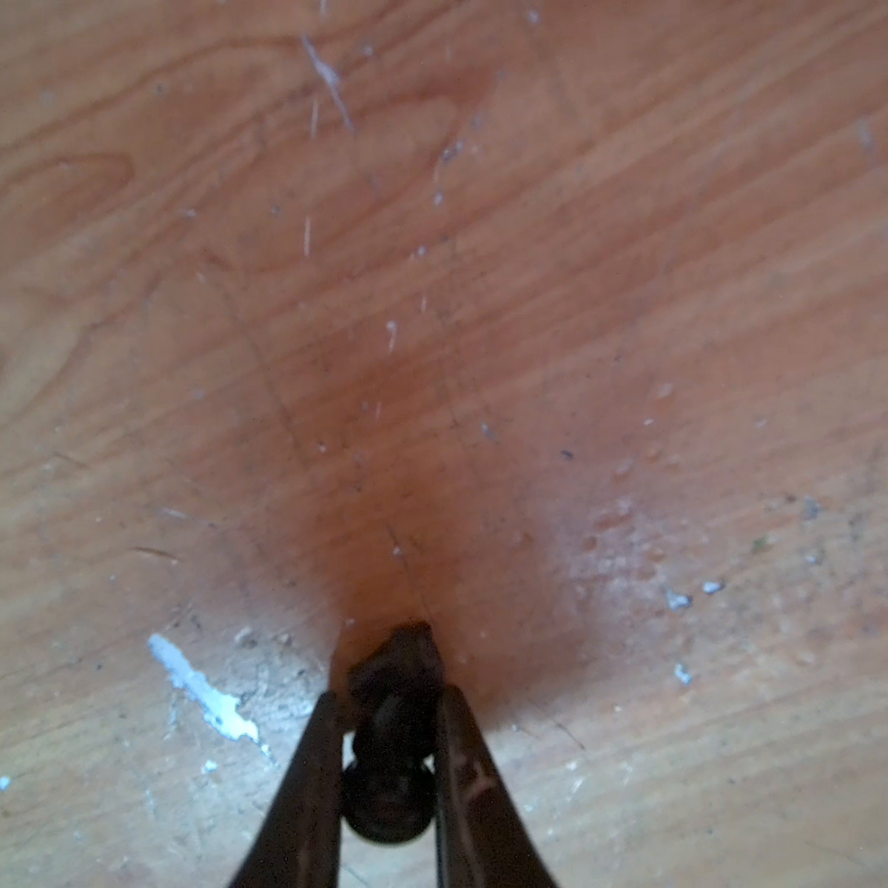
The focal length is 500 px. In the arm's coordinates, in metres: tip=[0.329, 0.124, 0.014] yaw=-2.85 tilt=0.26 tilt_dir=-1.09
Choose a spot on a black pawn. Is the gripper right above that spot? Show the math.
Black pawn: pixel (384, 804)
Where the gripper would land: (395, 717)
Offset right in the image ≈ -0.002 m
Offset up in the image ≈ -0.007 m
Image right, in the arm's axes = (cos(yaw), sin(yaw)) = (cos(-2.85), sin(-2.85)) = (-0.958, -0.287)
Image up, in the arm's axes = (-sin(yaw), cos(yaw)) = (0.287, -0.958)
Move = offset right × image right + offset up × image up = -0.002 × (-0.958, -0.287) + (-0.007) × (0.287, -0.958) = (0.000, 0.007) m
New position = tip + move = (0.329, 0.124) + (0.000, 0.007) = (0.329, 0.131) m
Length of the move = √(0.000² + 0.007²) = 0.007 m
Lined up (within 0.02 m)? 0.007 < 0.02, so yes
